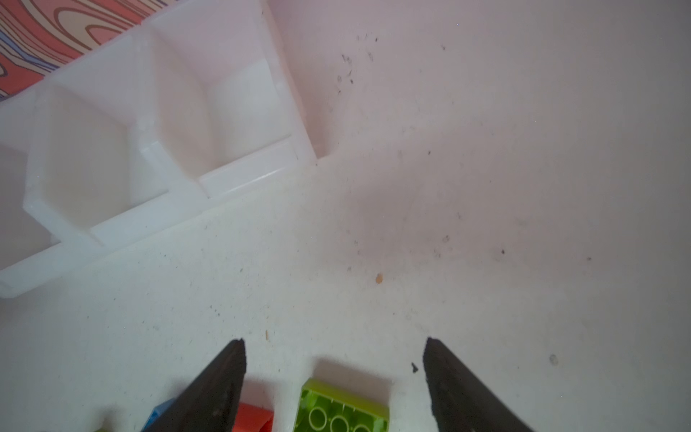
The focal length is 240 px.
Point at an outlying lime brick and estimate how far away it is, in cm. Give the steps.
Pixel: (344, 408)
Endpoints: (298, 405), (384, 405)
Size in pixels = 384 - 298 = 86 px
Actual size ≈ 6.4 cm
Distance = focal length * actual size / size in pixels = 240 * 6.4 / 86 = 17.9 cm
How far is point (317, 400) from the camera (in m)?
0.179
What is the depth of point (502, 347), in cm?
17.5
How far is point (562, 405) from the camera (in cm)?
16.0
